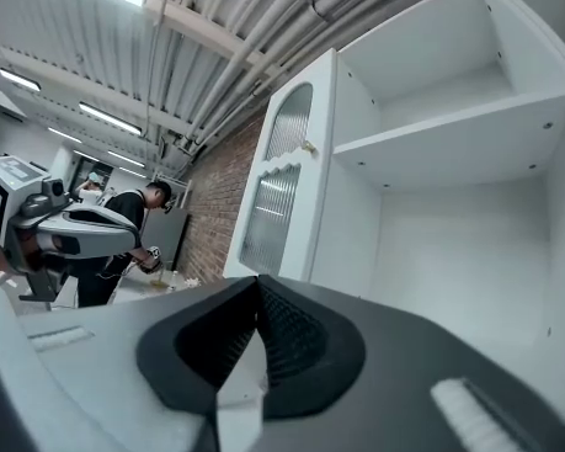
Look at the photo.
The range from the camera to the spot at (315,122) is 0.358 m.
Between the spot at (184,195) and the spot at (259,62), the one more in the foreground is the spot at (259,62).
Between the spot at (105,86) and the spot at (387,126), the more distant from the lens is the spot at (105,86).
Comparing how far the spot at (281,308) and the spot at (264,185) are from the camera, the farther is the spot at (264,185).
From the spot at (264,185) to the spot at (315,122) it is 0.216 m.
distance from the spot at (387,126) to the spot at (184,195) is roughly 3.321 m
